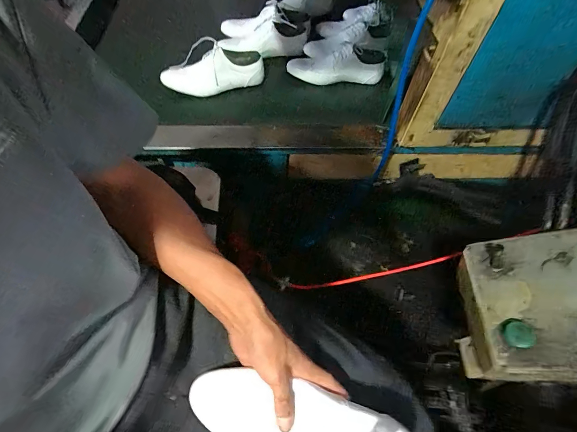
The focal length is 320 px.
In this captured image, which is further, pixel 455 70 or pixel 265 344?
pixel 455 70

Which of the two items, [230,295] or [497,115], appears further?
[497,115]

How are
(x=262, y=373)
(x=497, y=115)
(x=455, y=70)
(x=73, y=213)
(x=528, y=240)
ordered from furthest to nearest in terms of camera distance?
(x=497, y=115) > (x=455, y=70) > (x=528, y=240) > (x=262, y=373) > (x=73, y=213)

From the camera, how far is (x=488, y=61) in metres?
0.66

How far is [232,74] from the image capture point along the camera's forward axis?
883 millimetres

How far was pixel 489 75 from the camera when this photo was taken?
69.3 cm

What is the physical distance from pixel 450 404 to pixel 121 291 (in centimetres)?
100.5

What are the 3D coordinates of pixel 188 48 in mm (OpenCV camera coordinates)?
(-284, -477, 899)

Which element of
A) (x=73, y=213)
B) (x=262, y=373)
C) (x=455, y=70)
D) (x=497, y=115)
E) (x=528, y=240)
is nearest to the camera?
(x=73, y=213)

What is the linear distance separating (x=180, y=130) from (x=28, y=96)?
648 millimetres

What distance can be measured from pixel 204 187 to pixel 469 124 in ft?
2.16

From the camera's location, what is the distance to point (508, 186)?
93.1 cm

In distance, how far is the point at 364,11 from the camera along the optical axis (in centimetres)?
104.8

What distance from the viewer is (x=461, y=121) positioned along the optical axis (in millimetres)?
770

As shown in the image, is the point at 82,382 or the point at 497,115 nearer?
the point at 82,382

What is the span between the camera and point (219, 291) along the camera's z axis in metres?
0.39

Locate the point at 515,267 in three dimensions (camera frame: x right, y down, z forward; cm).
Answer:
(41.4, 9.4, 58.2)

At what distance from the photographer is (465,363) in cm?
69.7

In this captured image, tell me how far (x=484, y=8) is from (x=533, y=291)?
1.634 ft

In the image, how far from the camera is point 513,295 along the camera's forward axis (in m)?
0.57

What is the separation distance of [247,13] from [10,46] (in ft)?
3.44

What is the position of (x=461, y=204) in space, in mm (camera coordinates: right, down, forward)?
(540, -35, 995)

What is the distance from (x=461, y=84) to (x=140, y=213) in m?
0.69
